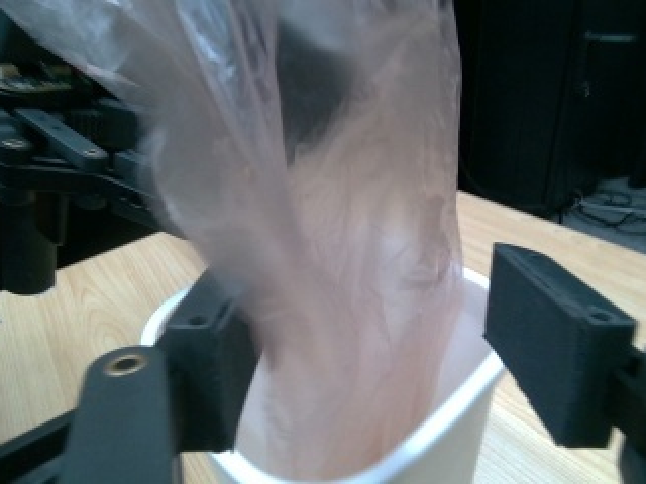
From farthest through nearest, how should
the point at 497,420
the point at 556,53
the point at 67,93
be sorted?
the point at 556,53 > the point at 497,420 > the point at 67,93

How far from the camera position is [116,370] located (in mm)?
67

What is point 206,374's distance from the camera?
7.3 cm

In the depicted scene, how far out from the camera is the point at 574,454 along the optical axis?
0.894 feet

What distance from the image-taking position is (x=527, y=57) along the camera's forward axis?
1.39 metres

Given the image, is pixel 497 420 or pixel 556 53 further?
pixel 556 53

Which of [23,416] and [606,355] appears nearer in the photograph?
[606,355]

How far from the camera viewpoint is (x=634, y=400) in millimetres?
65

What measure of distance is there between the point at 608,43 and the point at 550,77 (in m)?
0.21

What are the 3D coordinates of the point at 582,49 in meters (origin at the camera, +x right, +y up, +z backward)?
(0.802, 0.596, -1.322)

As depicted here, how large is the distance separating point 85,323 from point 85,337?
0.03 m

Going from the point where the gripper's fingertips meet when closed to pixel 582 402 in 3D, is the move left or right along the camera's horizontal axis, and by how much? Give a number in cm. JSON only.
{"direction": "right", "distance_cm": 3.1}

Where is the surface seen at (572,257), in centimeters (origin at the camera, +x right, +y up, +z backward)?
(26.3, -1.6, -45.3)

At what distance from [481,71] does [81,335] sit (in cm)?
149.1

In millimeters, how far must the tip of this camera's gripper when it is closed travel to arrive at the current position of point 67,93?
169

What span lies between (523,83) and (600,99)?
326 mm

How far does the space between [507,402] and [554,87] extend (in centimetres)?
138.9

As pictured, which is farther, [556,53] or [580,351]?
[556,53]

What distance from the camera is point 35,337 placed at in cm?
43.2

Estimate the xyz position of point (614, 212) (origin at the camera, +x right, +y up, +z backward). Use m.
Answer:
(1.195, 0.120, -1.750)

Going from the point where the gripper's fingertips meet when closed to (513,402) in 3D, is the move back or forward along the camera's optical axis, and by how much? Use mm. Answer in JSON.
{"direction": "forward", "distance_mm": 199}

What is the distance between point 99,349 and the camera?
406 mm

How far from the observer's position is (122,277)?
1.669ft

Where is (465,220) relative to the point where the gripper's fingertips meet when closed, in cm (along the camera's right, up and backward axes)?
(16.4, 3.3, -42.7)

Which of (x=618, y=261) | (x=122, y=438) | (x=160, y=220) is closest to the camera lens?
(x=122, y=438)

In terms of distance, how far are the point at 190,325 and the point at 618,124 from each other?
215.6cm

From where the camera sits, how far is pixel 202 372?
73 millimetres
